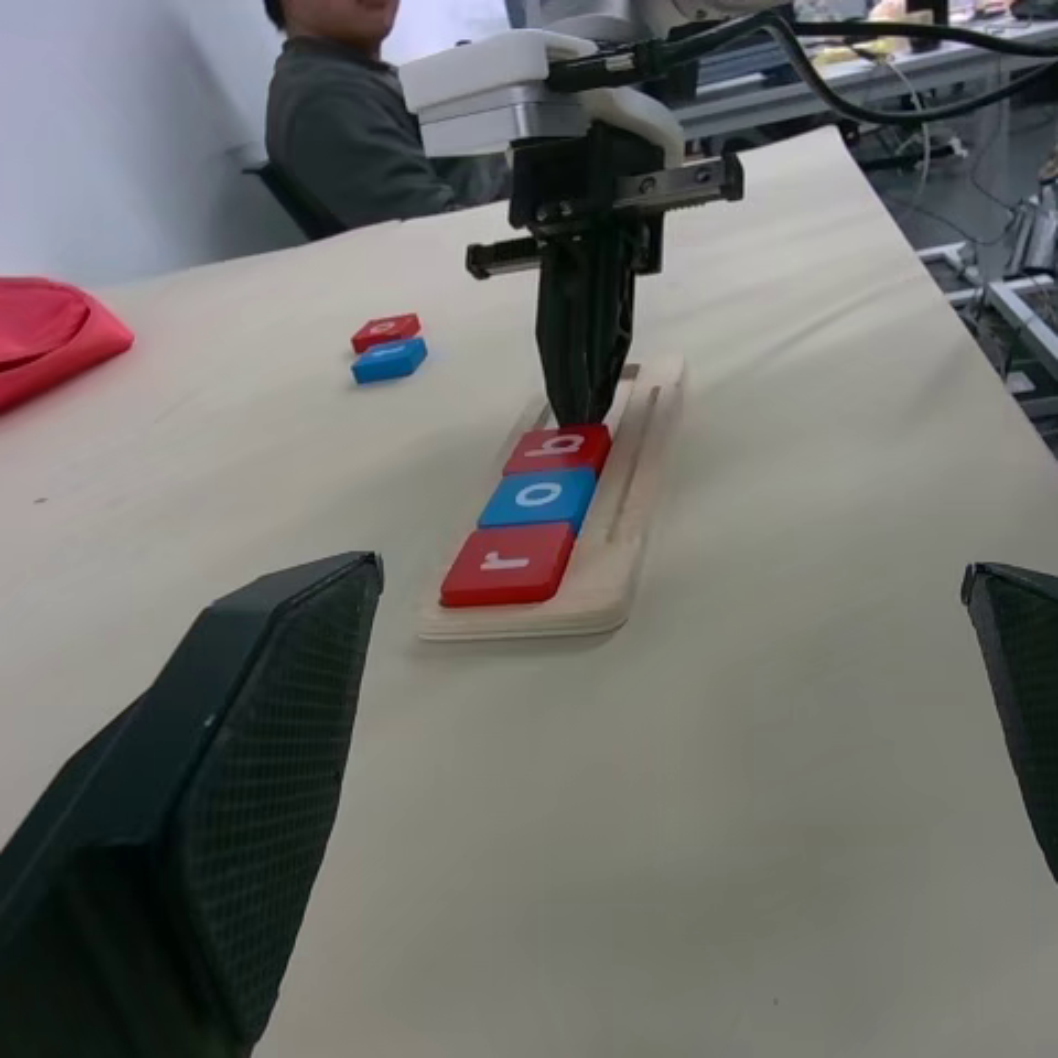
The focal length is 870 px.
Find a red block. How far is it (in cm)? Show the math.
Pixel: (508, 567)
Edge pixels: (450, 568), (567, 561)
Apparent span = √((567 - 450)² + (568 - 561)²) = 117 px
Actual span ≈ 3.0 cm
Depth = focal length · actual span / apparent span = 870 · 3.0 / 117 = 22.3 cm
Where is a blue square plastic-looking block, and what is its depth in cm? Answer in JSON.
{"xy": [556, 494], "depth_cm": 24.1}
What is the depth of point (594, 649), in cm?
19.8
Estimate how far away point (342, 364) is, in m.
0.437
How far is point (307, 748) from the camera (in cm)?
7.5
